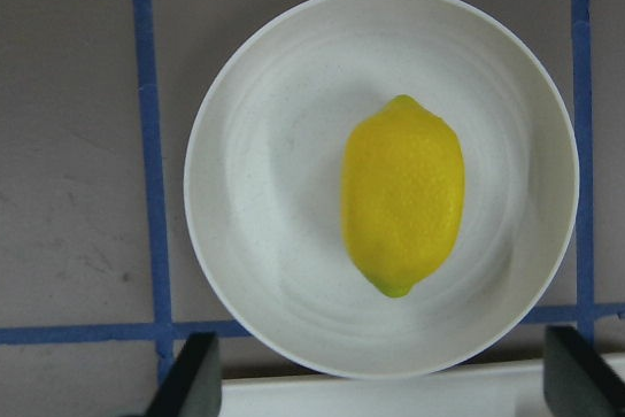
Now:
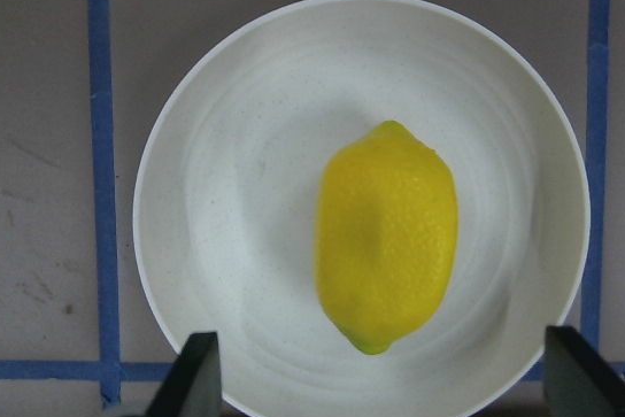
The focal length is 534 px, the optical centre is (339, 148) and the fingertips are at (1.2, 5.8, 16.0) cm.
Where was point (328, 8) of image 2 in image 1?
[344, 1]
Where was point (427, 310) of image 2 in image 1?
[442, 252]
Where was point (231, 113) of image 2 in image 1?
[262, 97]
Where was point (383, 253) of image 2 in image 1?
[402, 204]
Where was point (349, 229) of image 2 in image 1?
[373, 185]
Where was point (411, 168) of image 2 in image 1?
[423, 131]
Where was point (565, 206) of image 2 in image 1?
[558, 164]
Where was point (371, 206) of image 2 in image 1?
[391, 165]
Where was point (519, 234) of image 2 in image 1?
[519, 192]
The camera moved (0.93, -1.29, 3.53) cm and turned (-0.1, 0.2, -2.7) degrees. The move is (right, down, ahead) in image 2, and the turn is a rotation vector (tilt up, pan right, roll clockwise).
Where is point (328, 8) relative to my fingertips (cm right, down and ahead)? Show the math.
In image 1: (344, 1)
Lens distortion: small
Corrected for the turn = (344, 1) rotated by (0.1, -0.2, 2.7) degrees = (349, 0)
Shift in x = 349 - 328 = 21 px
Pixels from centre = 349 - 339 = 10 px
Depth = (focal length * move right - pixels from centre * move ahead) / shift = (534 * 0.93 - 10 * 3.53) / 21 = (496.62 - 35.3) / 21 = 461.32 / 21 = 22.0 cm
Right of the camera = (x - centre x) * depth / focal length = (328 - 339) * 22.0 / 534 = -0.5 cm
Down from the camera = (y - centre y) * depth / focal length = (8 - 148) * 22.0 / 534 = -5.8 cm
From the fingertips = (right, down, depth) - fingertips = (-0.5, -5.8, 22.0) - (1.2, 5.8, 16.0) = (-1.7, -11.6, 6.0) cm
Would the fingertips close on that exact spot? no
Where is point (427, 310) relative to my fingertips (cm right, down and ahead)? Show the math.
In image 1: (442, 252)
Lens distortion: small
Corrected for the turn = (442, 252) rotated by (0.1, -0.2, 2.7) degrees = (435, 256)
Shift in y = 256 - 310 = -54 px
Pixels from centre = 256 - 148 = 108 px
Depth = (focal length * move down - pixels from centre * move ahead) / shift = (534 * (-1.29) - 108 * 3.53) / (-54) = (-688.86 - 381.24) / (-54) = -1070.1 / (-54) = 19.8 cm
Right of the camera = (x - centre x) * depth / focal length = (427 - 339) * 19.8 / 534 = 3.3 cm
Down from the camera = (y - centre y) * depth / focal length = (310 - 148) * 19.8 / 534 = 6.0 cm
From the fingertips = (right, down, depth) - fingertips = (3.3, 6.0, 19.8) - (1.2, 5.8, 16.0) = (2.1, 0.2, 3.8) cm
Would the fingertips close on that exact spot? no
